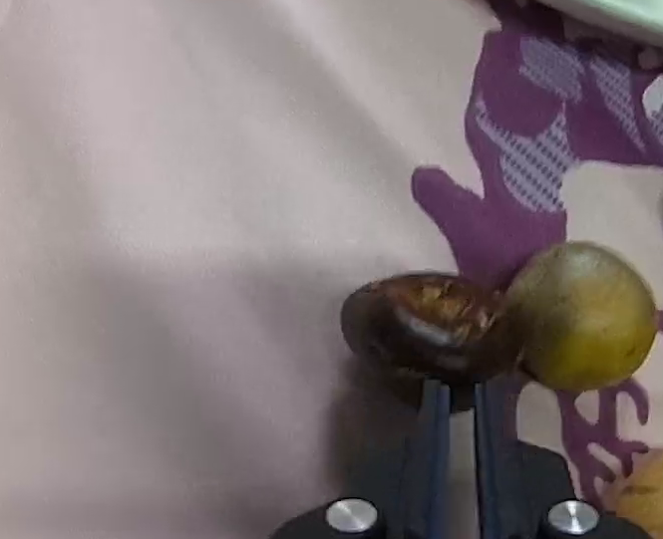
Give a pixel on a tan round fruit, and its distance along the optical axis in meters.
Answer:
(587, 329), 0.139 meters

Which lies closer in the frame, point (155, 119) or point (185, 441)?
point (185, 441)

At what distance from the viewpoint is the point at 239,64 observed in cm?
19.0

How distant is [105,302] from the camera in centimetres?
16.5

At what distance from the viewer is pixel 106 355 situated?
16.1 centimetres

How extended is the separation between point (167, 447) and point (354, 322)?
0.061m

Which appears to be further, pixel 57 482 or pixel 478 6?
pixel 478 6

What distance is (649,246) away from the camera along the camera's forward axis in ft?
0.562

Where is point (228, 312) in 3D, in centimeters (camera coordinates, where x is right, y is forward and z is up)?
(-2.8, 16.6, -1.2)

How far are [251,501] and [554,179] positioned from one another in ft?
0.421

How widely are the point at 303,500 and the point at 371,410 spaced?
30 millimetres

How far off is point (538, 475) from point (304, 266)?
0.309 ft

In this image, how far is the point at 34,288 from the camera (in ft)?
0.543

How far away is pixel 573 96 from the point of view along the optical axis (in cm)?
18.5

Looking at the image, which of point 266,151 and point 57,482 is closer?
point 57,482

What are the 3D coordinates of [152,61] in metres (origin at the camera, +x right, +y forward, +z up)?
(-0.062, 0.190, 0.067)

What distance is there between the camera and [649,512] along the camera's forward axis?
0.125 meters

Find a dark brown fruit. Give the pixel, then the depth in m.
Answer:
[430,327], 0.133 m

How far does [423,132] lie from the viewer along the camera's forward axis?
0.183 metres
